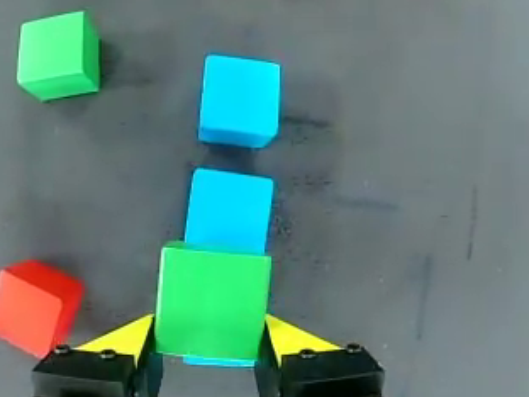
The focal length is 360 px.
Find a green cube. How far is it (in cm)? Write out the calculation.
Pixel: (212, 294)
Endpoints: (158, 297), (264, 308)
Span in the image = √((264 − 158)² + (308 − 297)²) = 107 px
Physical span ≈ 2.8 cm
Depth = focal length × physical span / span in the image = 360 × 2.8 / 107 = 9.4 cm
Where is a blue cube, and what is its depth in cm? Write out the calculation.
Pixel: (241, 90)
Endpoints: (202, 97), (278, 106)
Span in the image = √((278 − 202)² + (106 − 97)²) = 77 px
Physical span ≈ 2.8 cm
Depth = focal length × physical span / span in the image = 360 × 2.8 / 77 = 13.1 cm
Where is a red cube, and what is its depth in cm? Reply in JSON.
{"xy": [34, 302], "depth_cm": 12.0}
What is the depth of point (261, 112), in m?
0.130
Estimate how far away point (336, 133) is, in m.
0.159
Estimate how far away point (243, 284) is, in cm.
9.2
